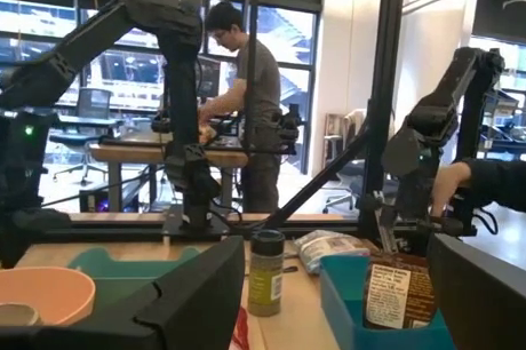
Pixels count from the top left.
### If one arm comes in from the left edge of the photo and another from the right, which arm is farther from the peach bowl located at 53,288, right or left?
right

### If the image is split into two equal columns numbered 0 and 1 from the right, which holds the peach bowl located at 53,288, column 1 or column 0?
column 1

